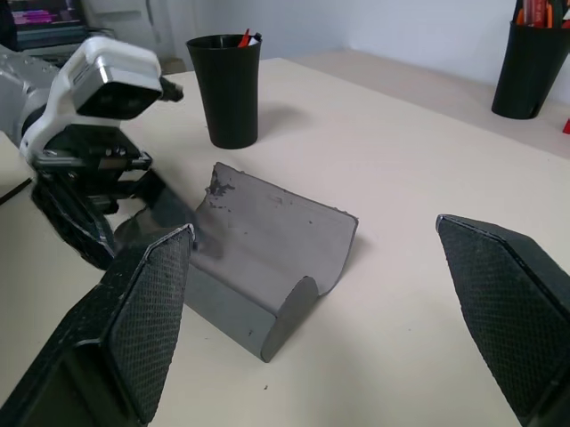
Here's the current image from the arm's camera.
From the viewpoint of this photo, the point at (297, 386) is 19 centimetres away.
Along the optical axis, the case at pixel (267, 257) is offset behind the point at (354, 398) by 8 centimetres.
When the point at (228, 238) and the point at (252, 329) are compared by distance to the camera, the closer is the point at (252, 329).
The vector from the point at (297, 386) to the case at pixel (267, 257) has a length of 10 centimetres.
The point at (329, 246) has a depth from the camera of 26 centimetres.
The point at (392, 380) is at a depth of 19 centimetres.
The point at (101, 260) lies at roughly 19 centimetres from the camera.
